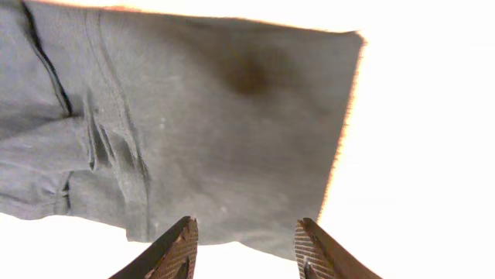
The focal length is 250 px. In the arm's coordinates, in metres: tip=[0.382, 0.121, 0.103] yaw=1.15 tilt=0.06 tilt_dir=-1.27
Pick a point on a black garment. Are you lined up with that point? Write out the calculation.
Black garment: pixel (172, 112)
Spot straight below the gripper: (252, 119)
Error right in the picture ≈ -0.062 m
Error up in the picture ≈ 0.004 m
Picture right, in the arm's axes = (cos(yaw), sin(yaw)) = (cos(1.15), sin(1.15)) = (0.408, 0.913)
Picture up, in the arm's axes = (-sin(yaw), cos(yaw)) = (-0.913, 0.408)
Move = error right × picture right + error up × picture up = -0.062 × (0.408, 0.913) + 0.004 × (-0.913, 0.408) = (-0.029, -0.055) m
Goal = tip + move = (0.382, 0.121) + (-0.029, -0.055) = (0.353, 0.066) m
Distance to move = √((-0.029)² + (-0.055)²) = 0.062 m
Lined up (within 0.02 m)? 0.062 ≥ 0.02, so no
